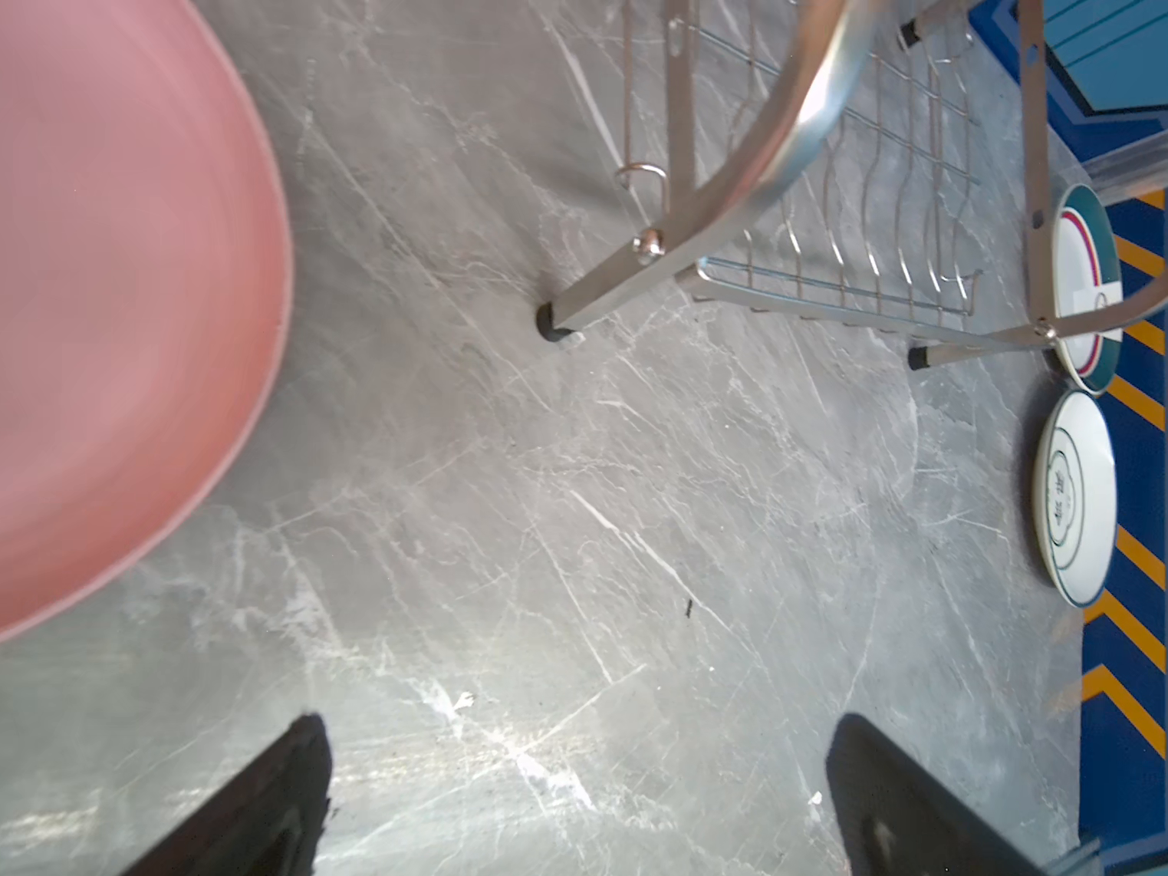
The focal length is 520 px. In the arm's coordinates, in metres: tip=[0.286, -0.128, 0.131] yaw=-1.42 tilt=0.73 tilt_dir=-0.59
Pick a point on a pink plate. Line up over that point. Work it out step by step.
Pink plate: pixel (77, 238)
Where the gripper would land: (413, 610)
Offset right in the image: about -0.097 m
Offset up in the image: about 0.114 m
Image right, in the arm's axes = (cos(yaw), sin(yaw)) = (cos(-1.42), sin(-1.42)) = (0.150, -0.989)
Image up, in the arm's axes = (-sin(yaw), cos(yaw)) = (0.989, 0.150)
Move = offset right * image right + offset up * image up = -0.097 * (0.150, -0.989) + 0.114 * (0.989, 0.150) = (0.098, 0.113) m
New position = tip + move = (0.286, -0.128) + (0.098, 0.113) = (0.384, -0.015) m
Length of the move = sqrt(0.098^2 + 0.113^2) = 0.150 m
Lined up already (within 0.02 m)? 0.150 >= 0.02, so no
